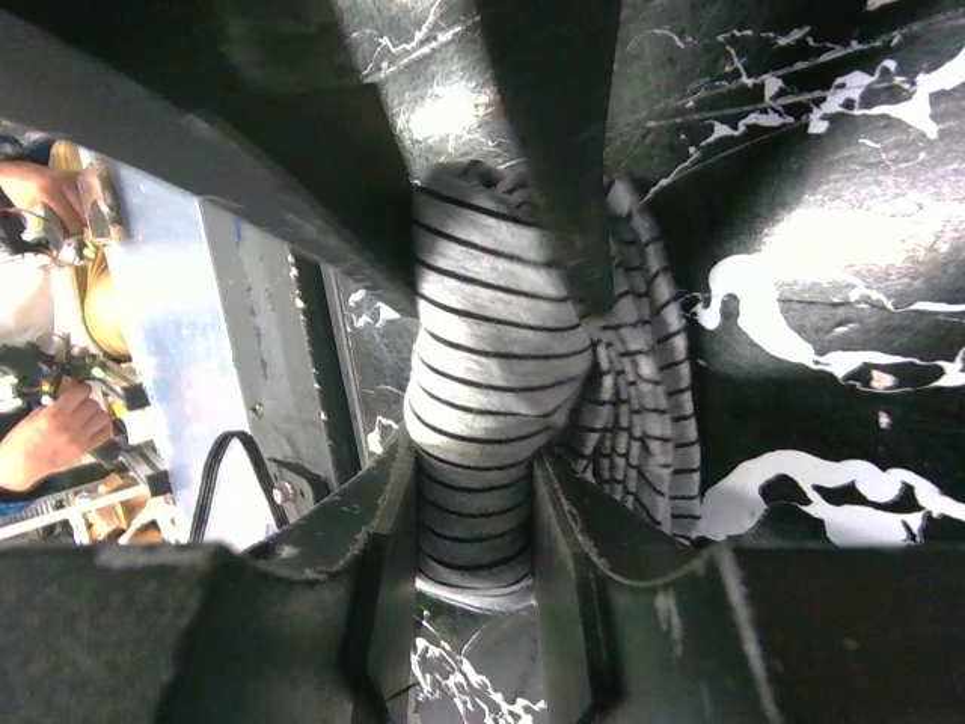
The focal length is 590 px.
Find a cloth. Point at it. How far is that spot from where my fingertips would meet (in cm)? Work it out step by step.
Where the fingertips would meet: at (481, 445), depth ≈ 14.9 cm
Cloth: at (517, 376), depth ≈ 11.3 cm
Ahead = object depth − fingertip depth = 11.3 − 14.9 = -3.6 cm
Right of the fingertips ≈ 0.7 cm
Down from the fingertips ≈ -1.8 cm
Total distance = √(ahead² + right² + down²) = √((-3.6)² + 0.7² + (-1.8)²) = 4.1 cm
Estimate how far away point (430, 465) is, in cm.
12.1
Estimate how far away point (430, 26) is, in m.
0.17
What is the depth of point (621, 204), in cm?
12.8
